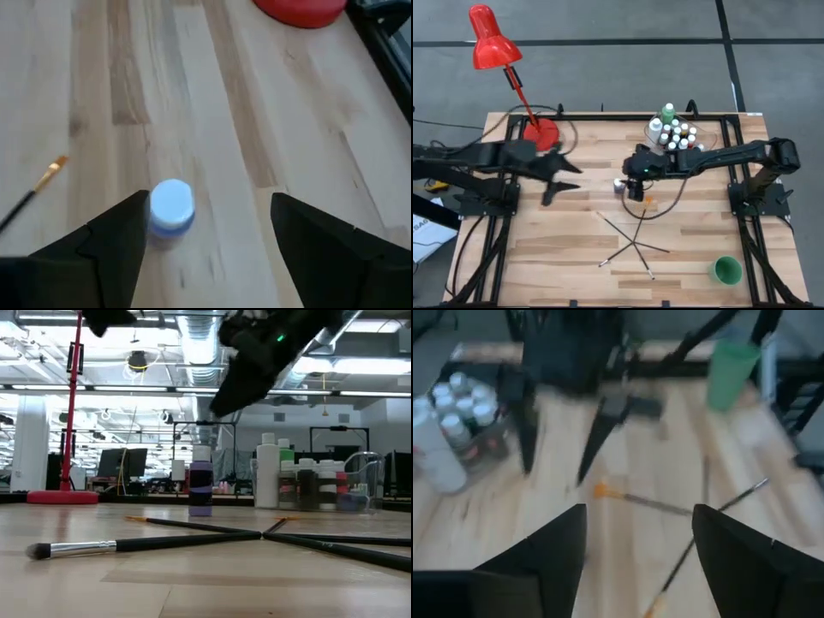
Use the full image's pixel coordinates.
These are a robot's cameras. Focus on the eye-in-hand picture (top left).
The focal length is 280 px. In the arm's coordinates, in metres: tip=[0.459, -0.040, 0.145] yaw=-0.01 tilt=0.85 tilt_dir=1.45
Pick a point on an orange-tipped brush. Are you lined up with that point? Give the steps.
Orange-tipped brush: at (49, 176)
Spot straight below the gripper: (177, 257)
Gap right in the image ≈ -0.121 m
Gap up in the image ≈ 0.070 m
Image right, in the arm's axes = (cos(yaw), sin(yaw)) = (cos(-0.01), sin(-0.01)) = (1.000, -0.010)
Image up, in the arm's axes = (-sin(yaw), cos(yaw)) = (0.010, 1.000)
Move = gap right × image right + gap up × image up = -0.121 × (1.000, -0.010) + 0.070 × (0.010, 1.000) = (-0.120, 0.071) m
Goal = tip + move = (0.459, -0.040) + (-0.120, 0.071) = (0.339, 0.031) m
Distance to move = √((-0.120)² + 0.071²) = 0.139 m
Lined up (within 0.02 m)? 0.139 ≥ 0.02, so no
